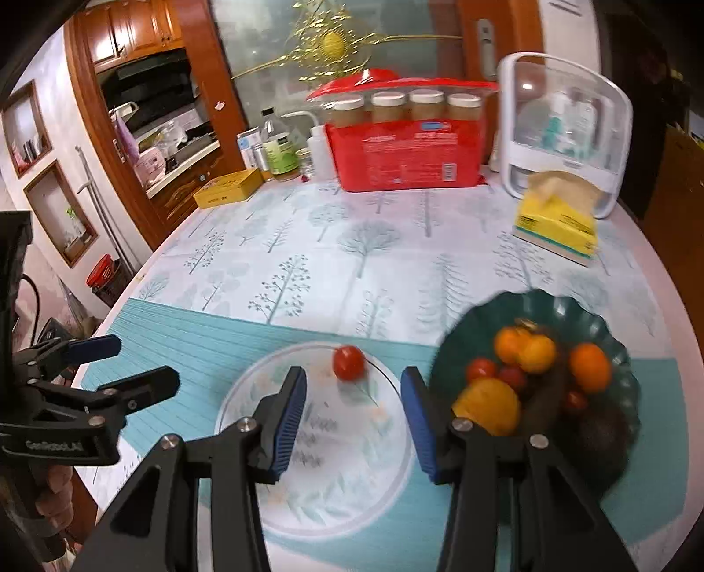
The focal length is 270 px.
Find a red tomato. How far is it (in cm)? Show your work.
Pixel: (348, 358)
Opposite edges: (349, 345), (349, 381)
Size in pixels = 381 - 345 = 36 px
Real size ≈ 3.3 cm
Depth = focal length * real size / size in pixels = 270 * 3.3 / 36 = 24.8 cm
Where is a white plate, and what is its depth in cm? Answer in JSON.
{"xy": [353, 455], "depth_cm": 20.6}
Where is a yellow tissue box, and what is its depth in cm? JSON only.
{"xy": [233, 187], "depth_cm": 56.5}
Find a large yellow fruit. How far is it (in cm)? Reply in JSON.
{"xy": [489, 402], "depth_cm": 16.6}
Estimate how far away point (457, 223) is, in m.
0.385
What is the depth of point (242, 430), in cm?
7.4
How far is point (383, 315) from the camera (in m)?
0.298
